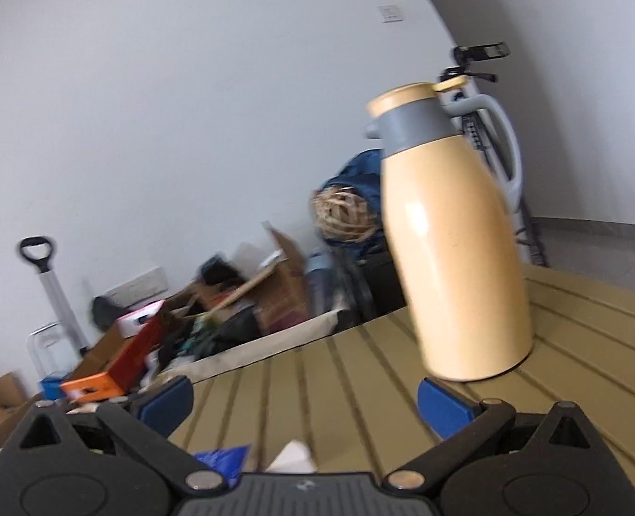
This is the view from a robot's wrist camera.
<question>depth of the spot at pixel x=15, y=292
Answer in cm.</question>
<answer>106.7 centimetres</answer>
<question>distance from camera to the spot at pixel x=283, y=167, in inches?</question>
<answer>44.9 inches</answer>
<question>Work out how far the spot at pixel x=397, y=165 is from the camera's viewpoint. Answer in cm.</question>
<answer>33.5 centimetres</answer>
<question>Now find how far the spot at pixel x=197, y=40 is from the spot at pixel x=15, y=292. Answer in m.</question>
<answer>1.296 metres</answer>
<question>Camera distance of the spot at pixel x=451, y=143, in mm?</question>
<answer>309 millimetres</answer>
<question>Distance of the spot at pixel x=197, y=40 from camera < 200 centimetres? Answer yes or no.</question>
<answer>yes</answer>
